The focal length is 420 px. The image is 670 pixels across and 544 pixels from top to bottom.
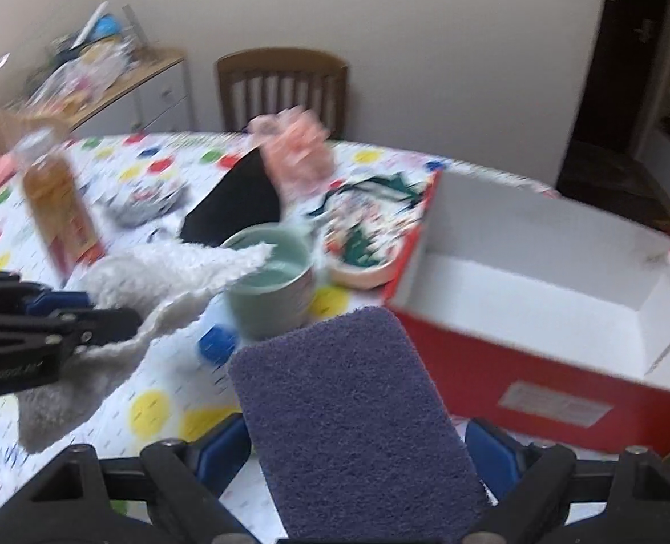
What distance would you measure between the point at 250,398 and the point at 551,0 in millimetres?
1341

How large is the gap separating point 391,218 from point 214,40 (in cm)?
110.0

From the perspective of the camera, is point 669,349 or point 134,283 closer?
point 134,283

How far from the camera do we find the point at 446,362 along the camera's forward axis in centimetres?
28.0

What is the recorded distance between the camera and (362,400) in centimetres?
13.2

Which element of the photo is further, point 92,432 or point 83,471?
point 92,432

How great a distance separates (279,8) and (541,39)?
2.591 feet

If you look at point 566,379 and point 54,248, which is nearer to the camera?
point 566,379

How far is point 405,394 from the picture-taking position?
0.133m

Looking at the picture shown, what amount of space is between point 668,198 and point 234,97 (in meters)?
2.555

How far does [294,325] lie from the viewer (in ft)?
1.264

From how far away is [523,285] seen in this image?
439mm

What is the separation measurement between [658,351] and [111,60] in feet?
4.218

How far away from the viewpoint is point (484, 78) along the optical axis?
3.814 ft

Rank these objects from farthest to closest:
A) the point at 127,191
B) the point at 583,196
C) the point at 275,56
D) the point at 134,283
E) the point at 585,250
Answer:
1. the point at 583,196
2. the point at 275,56
3. the point at 127,191
4. the point at 585,250
5. the point at 134,283

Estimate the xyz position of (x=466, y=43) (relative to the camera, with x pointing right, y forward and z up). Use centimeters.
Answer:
(37.6, 110.1, 69.8)

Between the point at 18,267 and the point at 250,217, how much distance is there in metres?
0.361

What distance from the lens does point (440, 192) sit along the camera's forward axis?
430mm

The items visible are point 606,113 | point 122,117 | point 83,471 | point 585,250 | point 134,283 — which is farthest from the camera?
point 606,113

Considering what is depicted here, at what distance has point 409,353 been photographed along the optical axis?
14.2cm

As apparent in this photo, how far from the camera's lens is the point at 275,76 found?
1267 millimetres

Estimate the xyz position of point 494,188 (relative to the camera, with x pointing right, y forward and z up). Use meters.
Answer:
(0.159, 0.405, 0.088)

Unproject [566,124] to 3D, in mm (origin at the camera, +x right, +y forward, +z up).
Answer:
(740, 1186, 507)
